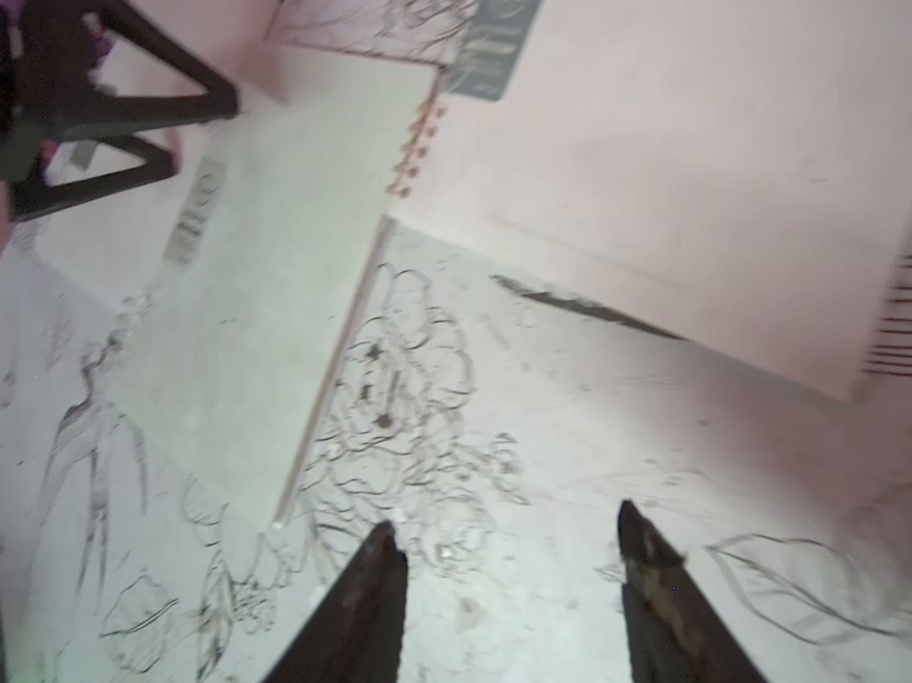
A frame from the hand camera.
TCP lateral offset to the leaf at [217, 592] = Left by 5.5 inches.
tool tip to the leaf at [217, 592] along axis = 3.1 inches.
end effector aim correction toward the grey label at [500, 26] = Left by 0.3 inches, up by 3.3 inches.
